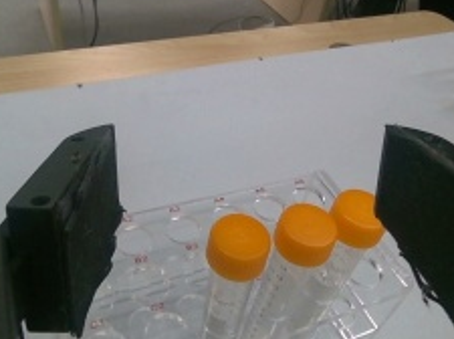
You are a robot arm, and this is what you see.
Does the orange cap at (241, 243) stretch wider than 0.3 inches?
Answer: Yes.
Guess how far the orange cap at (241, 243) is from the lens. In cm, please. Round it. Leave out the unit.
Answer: 14
